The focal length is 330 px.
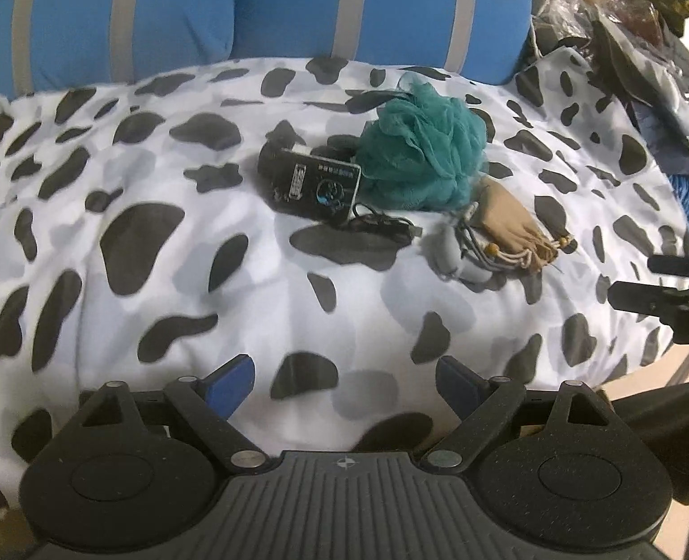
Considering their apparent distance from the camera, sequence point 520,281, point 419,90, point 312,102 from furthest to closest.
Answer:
point 312,102, point 520,281, point 419,90

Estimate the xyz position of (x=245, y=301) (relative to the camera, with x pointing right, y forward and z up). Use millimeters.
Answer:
(-66, 218, -14)

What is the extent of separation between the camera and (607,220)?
0.369 m

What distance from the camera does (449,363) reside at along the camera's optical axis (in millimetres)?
131

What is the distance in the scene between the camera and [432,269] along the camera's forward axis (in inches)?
10.83

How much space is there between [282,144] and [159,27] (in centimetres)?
33.7

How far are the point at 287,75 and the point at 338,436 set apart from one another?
0.492 meters

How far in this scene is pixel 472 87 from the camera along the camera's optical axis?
485mm

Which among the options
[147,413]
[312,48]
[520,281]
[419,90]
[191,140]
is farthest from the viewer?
[312,48]

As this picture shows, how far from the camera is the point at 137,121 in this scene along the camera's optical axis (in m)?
0.315

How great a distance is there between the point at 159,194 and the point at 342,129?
0.768 ft

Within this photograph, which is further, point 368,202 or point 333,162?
point 368,202

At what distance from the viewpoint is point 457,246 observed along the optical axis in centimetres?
26.9

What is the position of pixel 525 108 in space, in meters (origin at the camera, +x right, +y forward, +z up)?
(0.373, 0.547, 0.356)

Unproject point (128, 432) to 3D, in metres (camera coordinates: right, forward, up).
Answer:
(-0.052, 0.062, -0.037)

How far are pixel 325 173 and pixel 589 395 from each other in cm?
24.9

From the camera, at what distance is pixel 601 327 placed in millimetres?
299

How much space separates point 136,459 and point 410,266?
24.5 centimetres

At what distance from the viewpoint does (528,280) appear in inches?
11.47

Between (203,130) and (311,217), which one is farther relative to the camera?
(203,130)

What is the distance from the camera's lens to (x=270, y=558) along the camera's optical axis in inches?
1.38

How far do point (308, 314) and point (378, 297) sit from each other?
0.056 meters

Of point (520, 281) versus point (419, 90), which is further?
point (520, 281)
